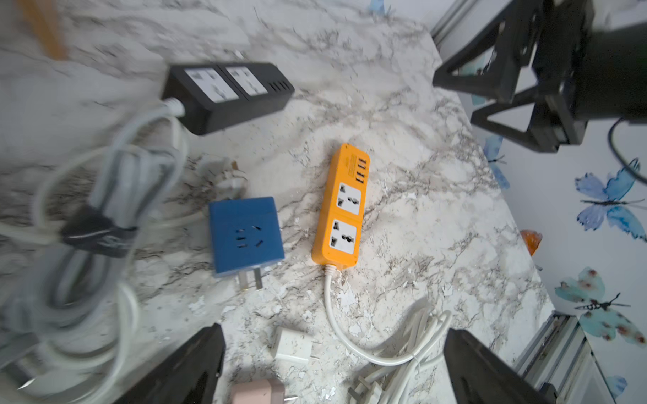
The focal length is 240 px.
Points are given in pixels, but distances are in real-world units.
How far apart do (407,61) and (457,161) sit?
0.24m

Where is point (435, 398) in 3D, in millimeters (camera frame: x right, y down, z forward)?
(152, 249, 314)

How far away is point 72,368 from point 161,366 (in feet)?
0.66

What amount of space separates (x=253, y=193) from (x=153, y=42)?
21.3cm

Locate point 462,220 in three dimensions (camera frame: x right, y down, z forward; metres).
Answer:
(0.270, 0.034, 0.452)

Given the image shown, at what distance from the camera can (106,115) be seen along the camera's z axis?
25.7cm

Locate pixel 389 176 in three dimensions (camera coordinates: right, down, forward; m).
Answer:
(0.113, -0.040, 0.404)

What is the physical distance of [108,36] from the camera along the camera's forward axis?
283 mm

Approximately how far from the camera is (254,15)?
38.7 cm

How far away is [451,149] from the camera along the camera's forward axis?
0.51 m

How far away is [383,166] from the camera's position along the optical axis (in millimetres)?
407

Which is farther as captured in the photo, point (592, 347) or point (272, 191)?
point (592, 347)

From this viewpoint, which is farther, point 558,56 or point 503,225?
point 503,225

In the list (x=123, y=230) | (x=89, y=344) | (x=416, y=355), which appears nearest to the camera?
(x=123, y=230)

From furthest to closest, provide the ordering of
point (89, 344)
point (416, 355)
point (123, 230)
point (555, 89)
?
point (416, 355)
point (89, 344)
point (123, 230)
point (555, 89)

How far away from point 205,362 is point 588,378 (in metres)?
0.74

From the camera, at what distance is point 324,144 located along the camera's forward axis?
0.37 m

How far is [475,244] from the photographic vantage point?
0.45 metres

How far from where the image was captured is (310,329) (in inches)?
10.86

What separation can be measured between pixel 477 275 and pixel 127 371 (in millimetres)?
495

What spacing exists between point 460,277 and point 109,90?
0.54 metres

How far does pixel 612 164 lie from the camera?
0.43 metres

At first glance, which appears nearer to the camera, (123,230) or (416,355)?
(123,230)
